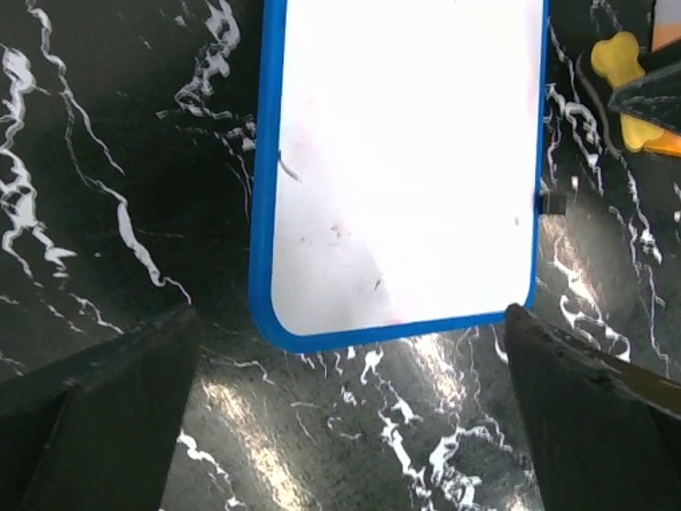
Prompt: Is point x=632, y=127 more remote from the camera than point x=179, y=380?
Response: Yes.

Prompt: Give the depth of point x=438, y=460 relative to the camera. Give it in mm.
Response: 330

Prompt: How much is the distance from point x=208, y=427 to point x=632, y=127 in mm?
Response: 320

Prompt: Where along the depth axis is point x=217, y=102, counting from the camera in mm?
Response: 290

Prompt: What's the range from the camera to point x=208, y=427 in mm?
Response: 296

